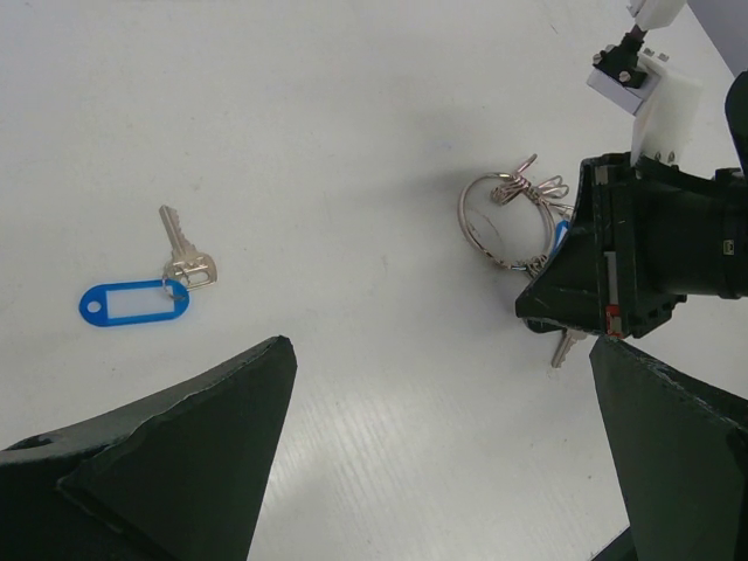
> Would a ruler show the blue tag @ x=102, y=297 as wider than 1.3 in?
no
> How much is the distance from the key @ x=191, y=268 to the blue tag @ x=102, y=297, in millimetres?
44 mm
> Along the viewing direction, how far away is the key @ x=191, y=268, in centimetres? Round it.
28 cm
